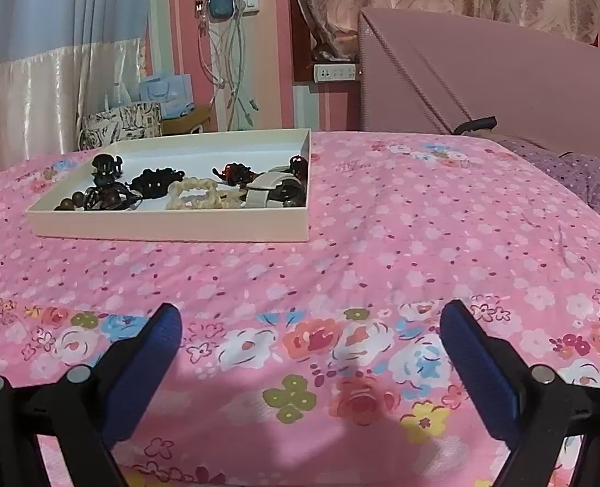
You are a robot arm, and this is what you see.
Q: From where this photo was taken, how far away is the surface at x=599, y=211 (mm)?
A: approximately 594 millimeters
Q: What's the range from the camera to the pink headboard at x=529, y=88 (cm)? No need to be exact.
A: approximately 91 centimeters
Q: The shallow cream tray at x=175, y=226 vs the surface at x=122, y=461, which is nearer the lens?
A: the surface at x=122, y=461
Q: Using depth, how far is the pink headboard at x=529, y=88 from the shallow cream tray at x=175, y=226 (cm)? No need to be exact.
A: approximately 123 centimeters
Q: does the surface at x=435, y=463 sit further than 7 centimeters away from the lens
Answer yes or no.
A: yes
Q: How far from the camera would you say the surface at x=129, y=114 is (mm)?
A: approximately 763 millimeters
